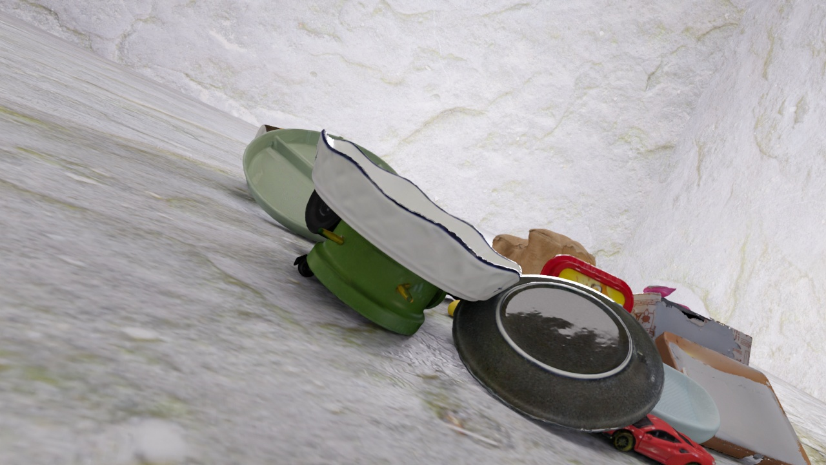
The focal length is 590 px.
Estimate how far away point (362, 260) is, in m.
0.640
